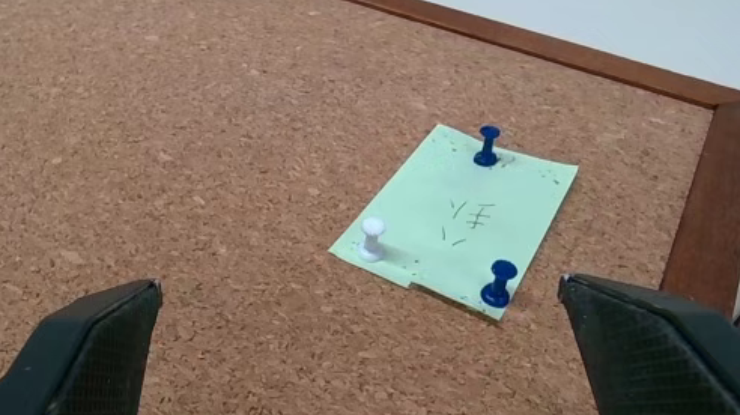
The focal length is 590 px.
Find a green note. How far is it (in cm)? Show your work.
Location: (457, 215)
Opposite edges: (388, 182), (539, 248)
Span in pixels = sqrt((539 - 388)^2 + (248 - 182)^2) = 165 px
Real span: about 5.1 cm
Distance = focal length * real span / span in pixels = 590 * 5.1 / 165 = 18.2 cm
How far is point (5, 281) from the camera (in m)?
0.160
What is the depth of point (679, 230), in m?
0.178
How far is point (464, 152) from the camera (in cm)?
20.3
